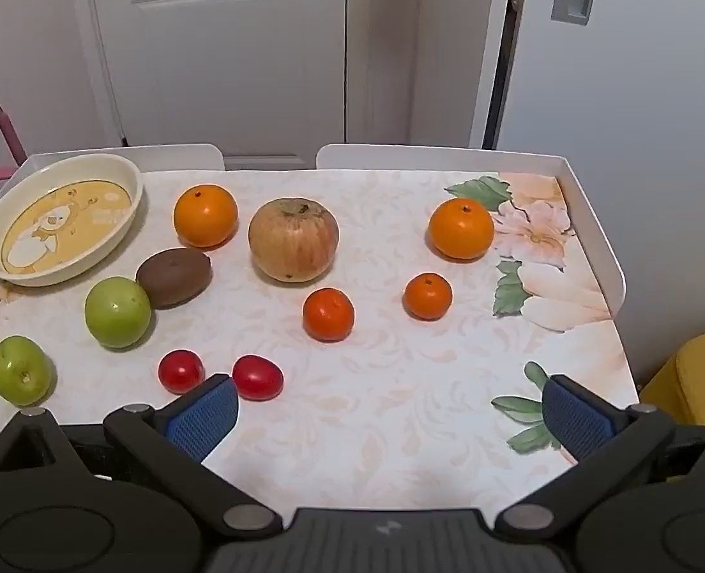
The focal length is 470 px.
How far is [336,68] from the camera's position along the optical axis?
1.27 meters

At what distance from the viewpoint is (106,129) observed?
1405 millimetres

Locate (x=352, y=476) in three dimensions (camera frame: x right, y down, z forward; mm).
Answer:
(-2, 123, 290)

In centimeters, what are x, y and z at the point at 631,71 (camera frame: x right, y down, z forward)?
(33.6, -26.0, 46.3)

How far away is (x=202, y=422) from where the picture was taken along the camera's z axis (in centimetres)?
11.2

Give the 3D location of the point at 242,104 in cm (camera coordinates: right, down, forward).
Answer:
(-34.3, -55.4, 136.4)

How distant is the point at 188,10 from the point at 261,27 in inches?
8.97

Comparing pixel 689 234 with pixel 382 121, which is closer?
pixel 689 234

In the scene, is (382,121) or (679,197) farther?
(382,121)

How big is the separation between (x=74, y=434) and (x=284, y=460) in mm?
230

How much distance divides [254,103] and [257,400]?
1.24 m

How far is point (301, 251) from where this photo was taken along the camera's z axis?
1.194ft

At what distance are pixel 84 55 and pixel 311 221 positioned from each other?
4.377ft

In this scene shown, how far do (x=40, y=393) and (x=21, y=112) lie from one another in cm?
105.3

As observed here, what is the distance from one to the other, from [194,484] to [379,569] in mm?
33

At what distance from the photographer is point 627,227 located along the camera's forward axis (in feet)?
2.14

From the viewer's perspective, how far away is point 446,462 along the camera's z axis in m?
0.29

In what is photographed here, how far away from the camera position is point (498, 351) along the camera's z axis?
0.35m

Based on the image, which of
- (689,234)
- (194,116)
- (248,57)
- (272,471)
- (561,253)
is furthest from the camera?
(194,116)

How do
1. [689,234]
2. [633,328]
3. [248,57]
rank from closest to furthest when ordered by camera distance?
[689,234], [633,328], [248,57]

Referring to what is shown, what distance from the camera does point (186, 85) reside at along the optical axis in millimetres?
1310

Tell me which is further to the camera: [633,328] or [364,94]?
[364,94]

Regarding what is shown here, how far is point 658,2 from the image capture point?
0.39 meters
